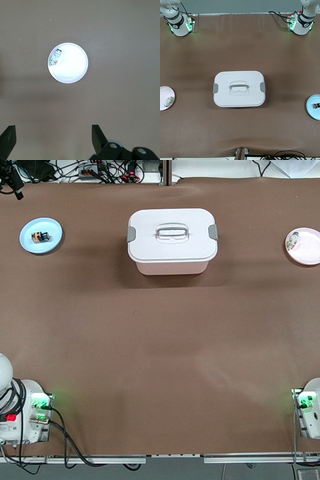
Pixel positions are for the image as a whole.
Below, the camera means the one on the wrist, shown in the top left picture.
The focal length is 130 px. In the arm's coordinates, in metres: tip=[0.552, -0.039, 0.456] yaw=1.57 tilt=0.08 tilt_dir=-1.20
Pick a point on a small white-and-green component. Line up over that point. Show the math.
Small white-and-green component: pixel (55, 57)
Where the gripper would land: (66, 78)
Gap right in the image ≈ -0.049 m
Gap up in the image ≈ 0.100 m
Image right, in the arm's axes = (cos(yaw), sin(yaw)) = (cos(1.57), sin(1.57)) = (0.001, 1.000)
Image up, in the arm's axes = (-sin(yaw), cos(yaw)) = (-1.000, 0.001)
Move = gap right × image right + gap up × image up = -0.049 × (0.001, 1.000) + 0.100 × (-1.000, 0.001) = (-0.100, -0.049) m
New position = tip + move = (0.552, -0.039) + (-0.100, -0.049) = (0.452, -0.088) m
Length of the move = √((-0.100)² + (-0.049)²) = 0.111 m
Lined up to begin with (within 0.02 m)? 0.111 ≥ 0.02, so no
